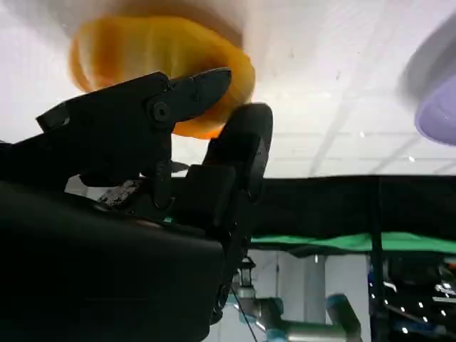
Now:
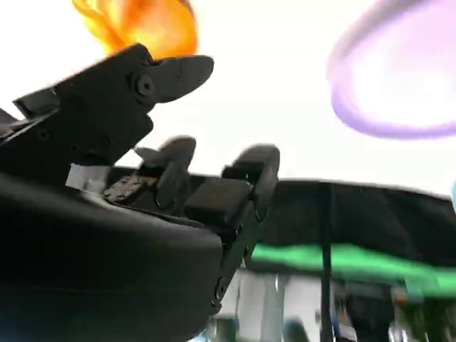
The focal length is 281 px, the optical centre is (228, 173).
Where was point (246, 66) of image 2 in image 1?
[291, 81]
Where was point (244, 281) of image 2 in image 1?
[282, 257]
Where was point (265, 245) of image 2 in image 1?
[307, 238]
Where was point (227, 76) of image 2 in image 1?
[264, 94]
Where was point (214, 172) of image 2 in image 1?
hidden
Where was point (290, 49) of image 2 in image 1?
[358, 55]
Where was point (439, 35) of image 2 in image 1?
out of view
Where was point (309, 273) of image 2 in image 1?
[355, 252]
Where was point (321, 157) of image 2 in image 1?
[380, 158]
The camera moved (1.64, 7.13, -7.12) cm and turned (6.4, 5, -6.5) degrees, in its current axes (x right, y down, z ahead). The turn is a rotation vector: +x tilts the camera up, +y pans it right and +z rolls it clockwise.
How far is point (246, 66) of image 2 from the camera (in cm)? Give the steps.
Match in image 1: (291, 81)
Lens distortion: small
With the camera's turn undone = (291, 81) rotated by (-6.4, -5, 6.5) degrees = (272, 122)
Disparity in y = 122 − 66 = 56 px
Pixels from centre = 122 − 173 = -51 px
Depth = (focal length × move down − pixels from centre × move ahead) ÷ disparity = (281 × 7.13 − (-51) × (-7.12)) ÷ 56 = (2003.53 − 363.12) ÷ 56 = 1640.41 ÷ 56 = 29.3 cm
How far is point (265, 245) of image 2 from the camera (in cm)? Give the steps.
Match in image 1: (307, 238)
Lens distortion: small
With the camera's turn undone = (307, 238) rotated by (-6.4, -5, 6.5) degrees = (274, 278)
Disparity in y = 278 − 245 = 33 px
Pixels from centre = 278 − 173 = 105 px
Depth = (focal length × move down − pixels from centre × move ahead) ÷ disparity = (281 × 7.13 − 105 × (-7.12)) ÷ 33 = (2003.53 − (-747.6)) ÷ 33 = 2751.13 ÷ 33 = 83.4 cm
